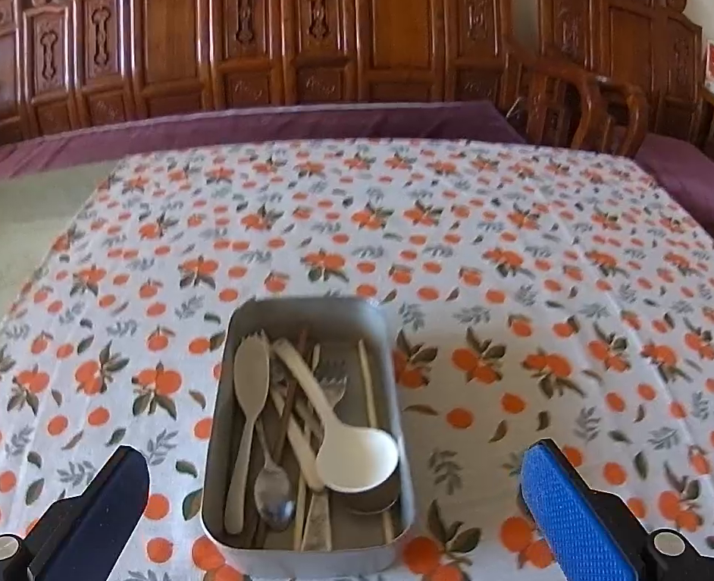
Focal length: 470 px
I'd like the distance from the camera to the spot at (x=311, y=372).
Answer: Roughly 37.8 centimeters
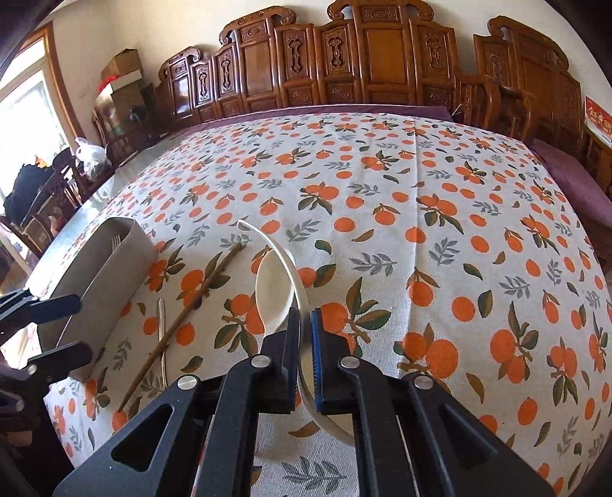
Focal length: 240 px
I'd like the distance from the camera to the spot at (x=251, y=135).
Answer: Roughly 48.1 centimeters
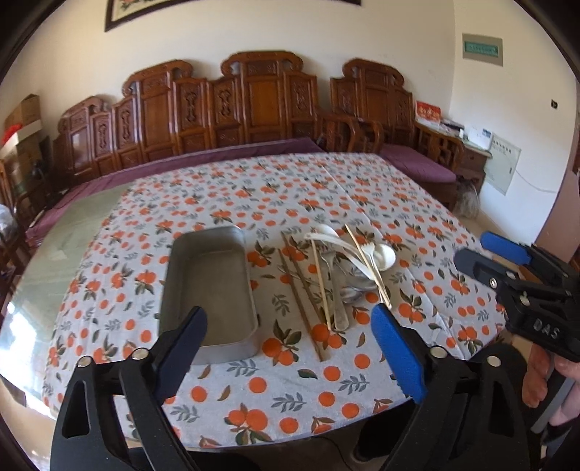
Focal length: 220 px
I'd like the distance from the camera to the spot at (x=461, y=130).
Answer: Roughly 128.6 centimeters
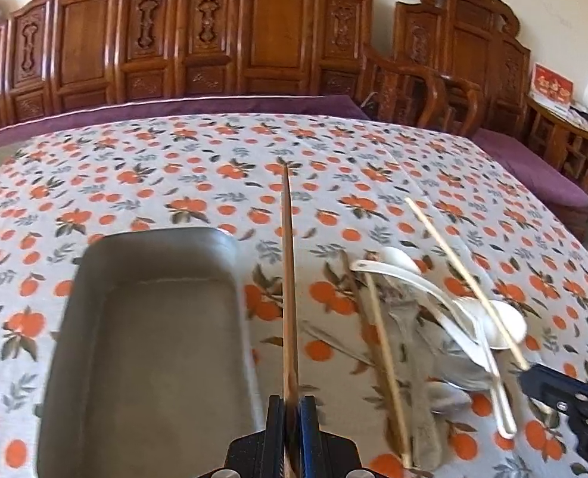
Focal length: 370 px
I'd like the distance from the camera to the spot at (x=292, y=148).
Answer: Roughly 57.9 centimeters
